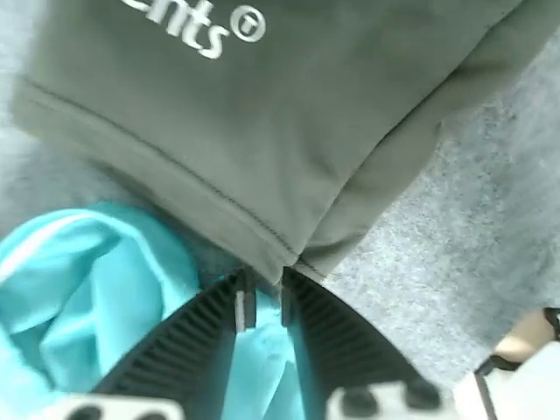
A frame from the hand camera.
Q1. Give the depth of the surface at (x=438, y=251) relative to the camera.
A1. 21.1 centimetres

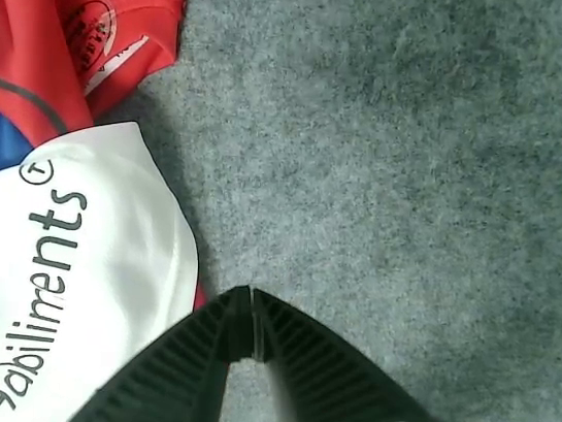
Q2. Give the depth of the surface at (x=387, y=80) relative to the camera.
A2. 21.3 centimetres

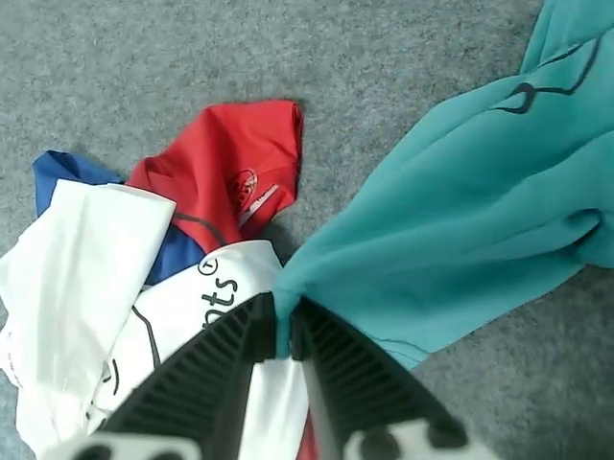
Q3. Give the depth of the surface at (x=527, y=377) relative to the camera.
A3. 24.7 centimetres

